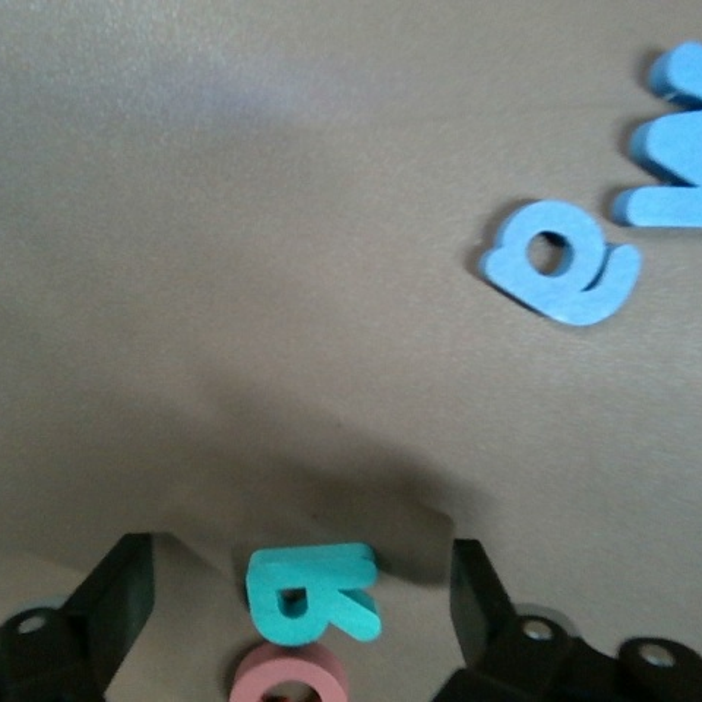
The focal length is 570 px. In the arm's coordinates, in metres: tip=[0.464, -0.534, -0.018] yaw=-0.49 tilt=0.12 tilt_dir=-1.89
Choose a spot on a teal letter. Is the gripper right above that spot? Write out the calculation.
Teal letter: pixel (303, 593)
Where the gripper would land: (302, 571)
Error right in the picture ≈ 0.001 m
Error up in the picture ≈ 0.002 m
Picture right, in the arm's axes = (cos(yaw), sin(yaw)) = (cos(-0.49), sin(-0.49)) = (0.882, -0.471)
Picture up, in the arm's axes = (-sin(yaw), cos(yaw)) = (0.471, 0.882)
Move = error right * picture right + error up * picture up = 0.001 * (0.882, -0.471) + 0.002 * (0.471, 0.882) = (0.002, 0.001) m
Target = tip + move = (0.464, -0.534) + (0.002, 0.001) = (0.466, -0.533) m
Distance to move = sqrt(0.002^2 + 0.001^2) = 0.002 m
Lined up (within 0.02 m)? 0.002 < 0.02, so yes
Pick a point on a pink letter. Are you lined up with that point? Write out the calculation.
Pink letter: pixel (291, 673)
Where the gripper would land: (302, 571)
Error right in the picture ≈ -0.003 m
Error up in the picture ≈ -0.020 m
Picture right, in the arm's axes = (cos(yaw), sin(yaw)) = (cos(-0.49), sin(-0.49)) = (0.882, -0.471)
Picture up, in the arm's axes = (-sin(yaw), cos(yaw)) = (0.471, 0.882)
Move = error right * picture right + error up * picture up = -0.003 * (0.882, -0.471) + (-0.020) * (0.471, 0.882) = (-0.012, -0.016) m
Target = tip + move = (0.464, -0.534) + (-0.012, -0.016) = (0.452, -0.550) m
Distance to move = sqrt((-0.012)^2 + (-0.016)^2) = 0.02000 m
Lined up (within 0.02 m)? 0.02000 >= 0.02, so no
